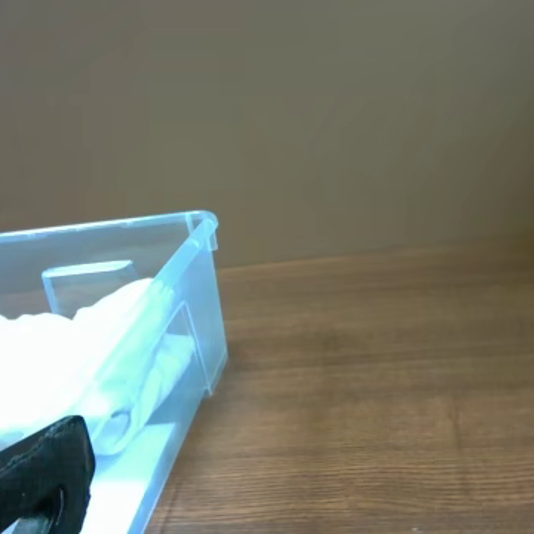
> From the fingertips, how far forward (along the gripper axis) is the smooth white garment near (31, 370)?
Looks like 20.2 centimeters.
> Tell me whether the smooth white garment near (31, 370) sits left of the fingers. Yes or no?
yes
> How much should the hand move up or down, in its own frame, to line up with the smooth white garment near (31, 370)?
Go 13.6 centimeters down.
